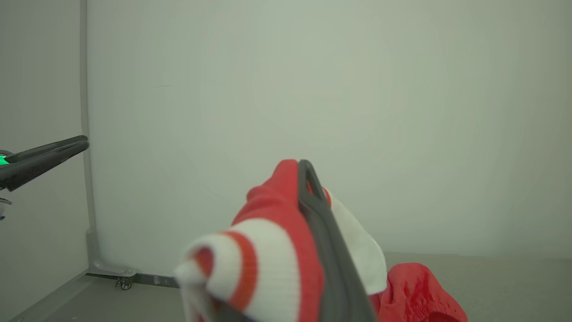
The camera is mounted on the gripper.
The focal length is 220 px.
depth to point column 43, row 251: 80.1 cm
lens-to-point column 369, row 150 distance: 83.0 cm
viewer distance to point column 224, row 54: 82.7 cm
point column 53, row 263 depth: 84.0 cm
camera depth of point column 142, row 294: 97.3 cm
